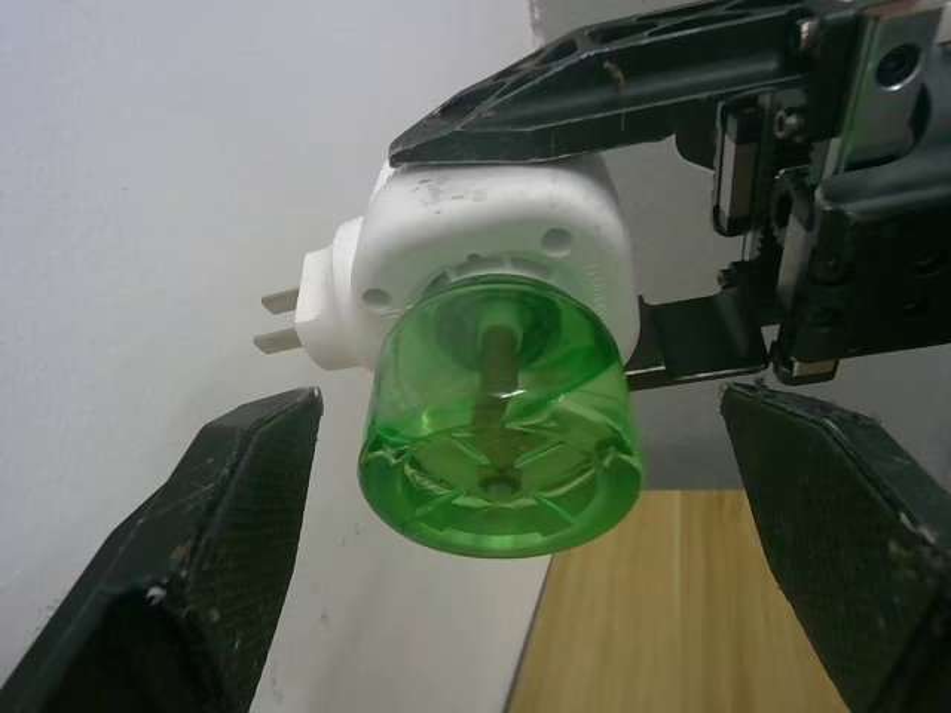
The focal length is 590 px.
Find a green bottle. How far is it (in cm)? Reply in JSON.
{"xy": [500, 452], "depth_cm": 8.8}
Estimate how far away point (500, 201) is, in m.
0.096
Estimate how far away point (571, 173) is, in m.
0.099
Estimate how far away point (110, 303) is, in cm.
16.9
